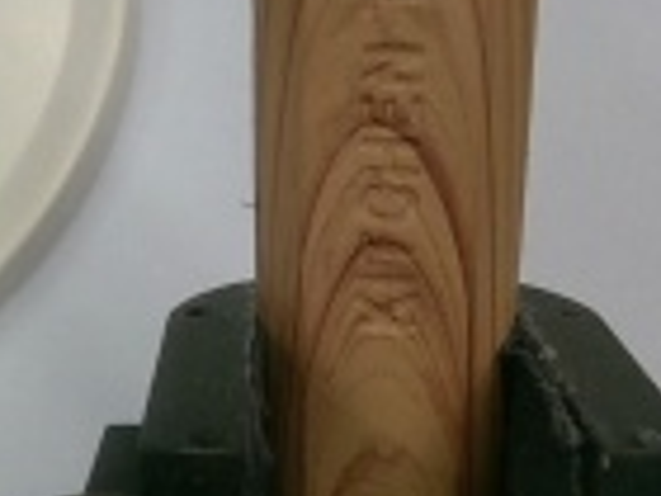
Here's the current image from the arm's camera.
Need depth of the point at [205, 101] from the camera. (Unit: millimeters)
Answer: 237
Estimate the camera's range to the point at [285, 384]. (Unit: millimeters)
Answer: 92
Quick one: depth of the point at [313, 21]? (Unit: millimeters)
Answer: 87
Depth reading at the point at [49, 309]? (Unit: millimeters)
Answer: 218
